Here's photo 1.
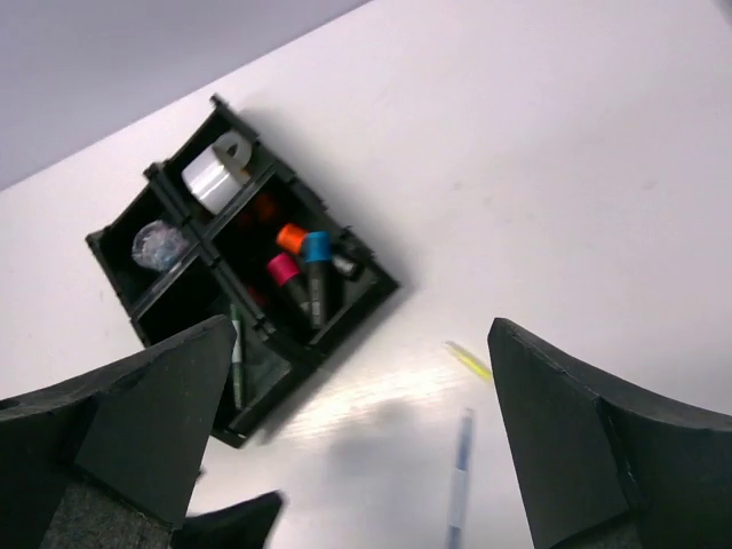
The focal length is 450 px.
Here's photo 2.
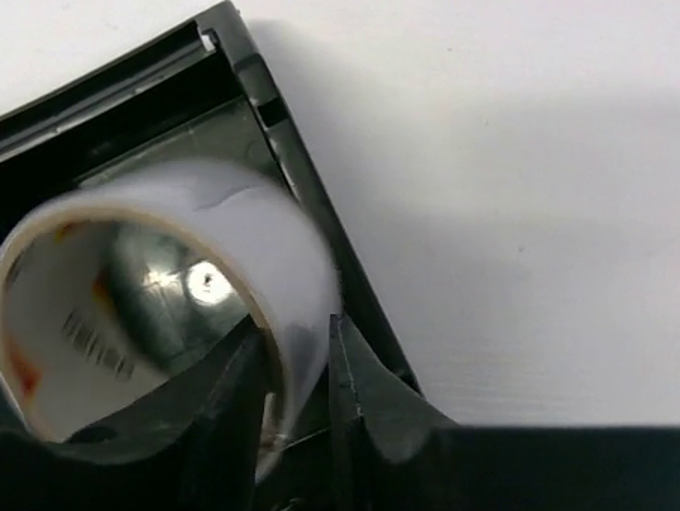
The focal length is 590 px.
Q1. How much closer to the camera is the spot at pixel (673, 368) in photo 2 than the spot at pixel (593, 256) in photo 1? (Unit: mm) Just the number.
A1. 163

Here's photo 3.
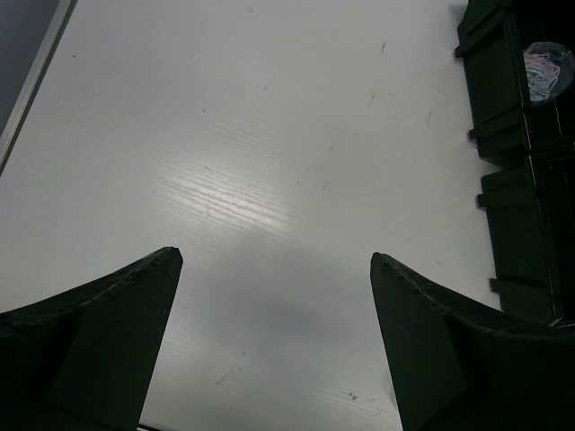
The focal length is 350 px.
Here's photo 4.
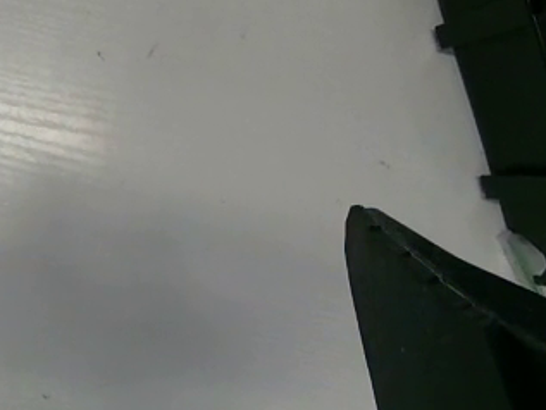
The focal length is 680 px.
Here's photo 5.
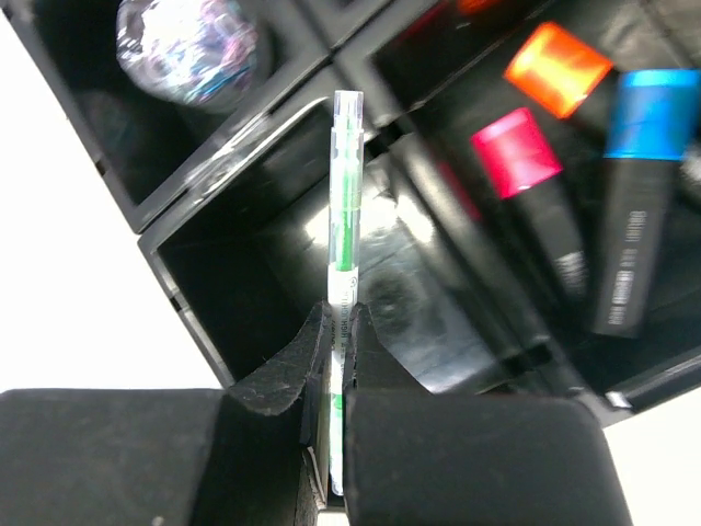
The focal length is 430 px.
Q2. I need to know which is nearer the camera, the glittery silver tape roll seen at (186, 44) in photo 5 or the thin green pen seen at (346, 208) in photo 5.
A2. thin green pen

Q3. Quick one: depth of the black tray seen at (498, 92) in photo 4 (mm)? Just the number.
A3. 370

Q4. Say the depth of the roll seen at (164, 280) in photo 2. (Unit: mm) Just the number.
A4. 219

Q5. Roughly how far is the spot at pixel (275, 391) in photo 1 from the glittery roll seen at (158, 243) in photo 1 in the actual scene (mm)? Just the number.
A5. 242

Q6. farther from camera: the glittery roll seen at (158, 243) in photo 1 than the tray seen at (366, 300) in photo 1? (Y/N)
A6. Y

